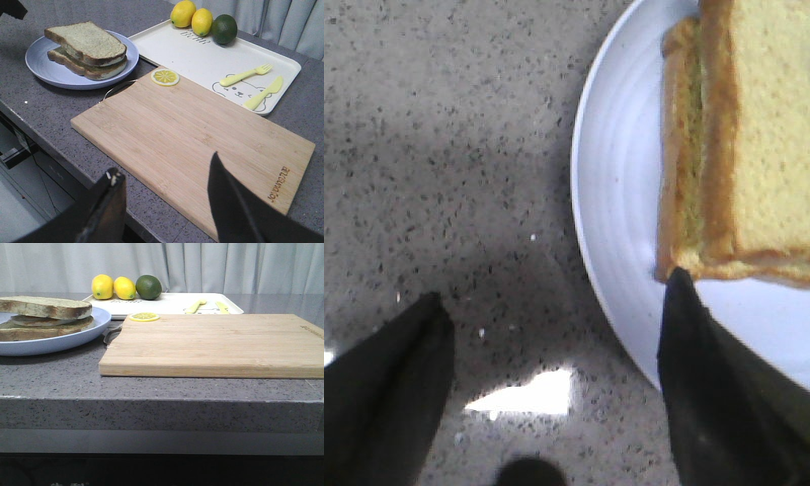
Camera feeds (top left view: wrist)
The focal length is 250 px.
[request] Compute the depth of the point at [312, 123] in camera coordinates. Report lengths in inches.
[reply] about 19.0 inches
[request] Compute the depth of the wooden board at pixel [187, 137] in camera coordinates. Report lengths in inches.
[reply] about 15.6 inches
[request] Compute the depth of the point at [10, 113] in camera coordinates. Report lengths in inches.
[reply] about 17.1 inches
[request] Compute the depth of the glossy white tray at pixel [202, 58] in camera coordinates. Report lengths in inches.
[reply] about 23.8 inches
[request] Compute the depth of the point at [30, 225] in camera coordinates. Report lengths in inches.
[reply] about 41.6 inches
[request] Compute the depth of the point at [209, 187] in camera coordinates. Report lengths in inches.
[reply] about 3.8 inches
